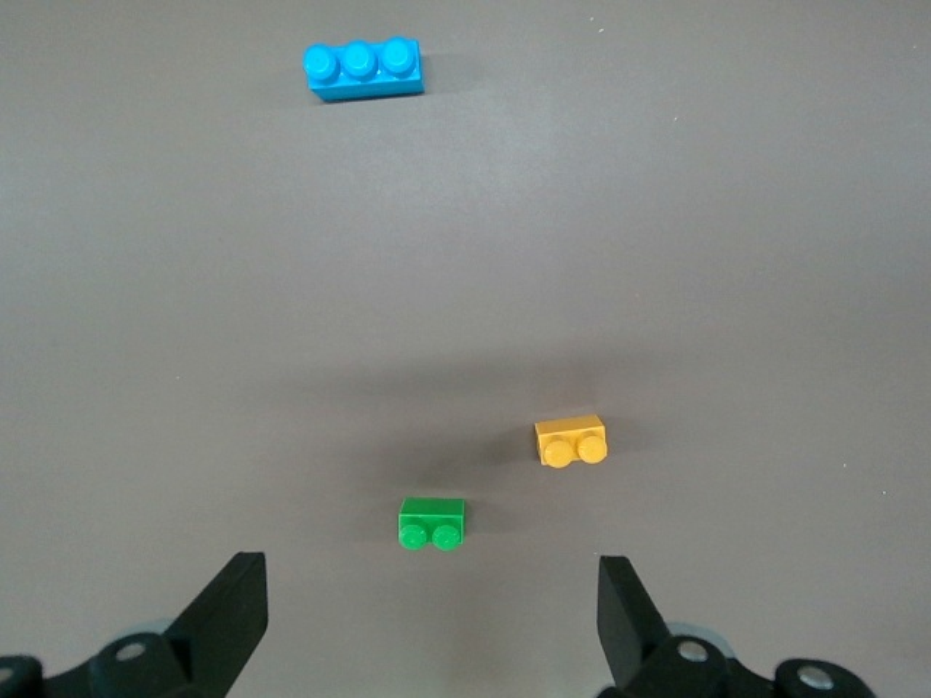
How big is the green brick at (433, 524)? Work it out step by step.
Actual size ≈ 6.3 cm
Edges: (398, 523), (464, 525)
Size in the image = sqrt((464 - 398)^2 + (525 - 523)^2) = 66 px
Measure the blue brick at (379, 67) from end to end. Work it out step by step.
Actual size ≈ 9.1 cm
Edges: (308, 74), (419, 64)
Size in the image = sqrt((419 - 308)^2 + (74 - 64)^2) = 111 px
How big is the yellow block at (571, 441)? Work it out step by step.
Actual size ≈ 6.1 cm
Edges: (539, 446), (605, 437)
Size in the image = sqrt((605 - 539)^2 + (446 - 437)^2) = 67 px
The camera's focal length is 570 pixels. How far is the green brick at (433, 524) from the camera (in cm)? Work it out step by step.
Distance from the camera = focal length * actual size / size in the image = 570 * 6.3 / 66 = 54.4 cm
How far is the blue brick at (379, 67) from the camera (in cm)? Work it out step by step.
Distance from the camera = focal length * actual size / size in the image = 570 * 9.1 / 111 = 46.7 cm
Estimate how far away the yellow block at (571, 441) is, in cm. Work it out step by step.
Distance from the camera = focal length * actual size / size in the image = 570 * 6.1 / 67 = 51.9 cm
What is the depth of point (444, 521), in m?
0.544
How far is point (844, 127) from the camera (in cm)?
50.1
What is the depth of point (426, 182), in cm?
51.4
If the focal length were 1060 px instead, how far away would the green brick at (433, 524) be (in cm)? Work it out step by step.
Distance from the camera = focal length * actual size / size in the image = 1060 * 6.3 / 66 = 101.2 cm
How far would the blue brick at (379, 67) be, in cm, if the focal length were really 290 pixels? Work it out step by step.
Distance from the camera = focal length * actual size / size in the image = 290 * 9.1 / 111 = 23.8 cm
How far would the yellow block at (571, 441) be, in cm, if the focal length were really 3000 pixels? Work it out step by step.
Distance from the camera = focal length * actual size / size in the image = 3000 * 6.1 / 67 = 273.1 cm
